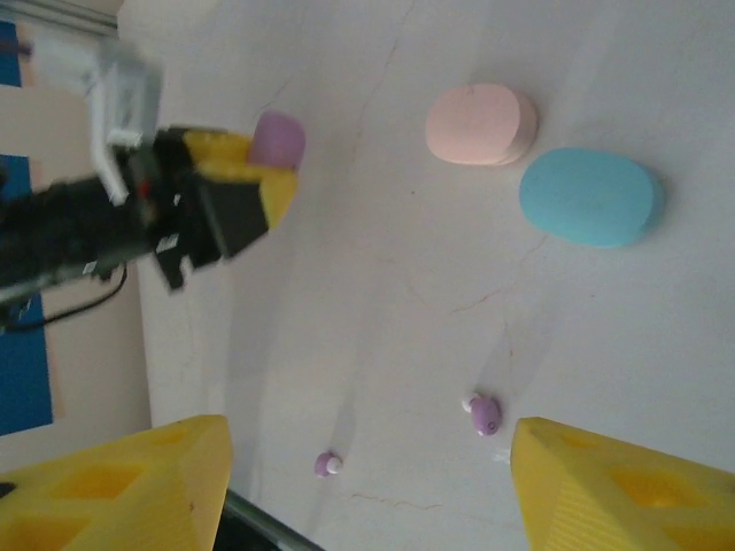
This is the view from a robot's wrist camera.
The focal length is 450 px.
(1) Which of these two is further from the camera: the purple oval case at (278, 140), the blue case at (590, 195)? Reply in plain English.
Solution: The farther one is the purple oval case.
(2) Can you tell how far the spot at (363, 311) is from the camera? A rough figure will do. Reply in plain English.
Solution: Depth: 344 mm.
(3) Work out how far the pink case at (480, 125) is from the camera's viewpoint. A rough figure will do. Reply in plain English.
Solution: The pink case at (480, 125) sits about 232 mm away.
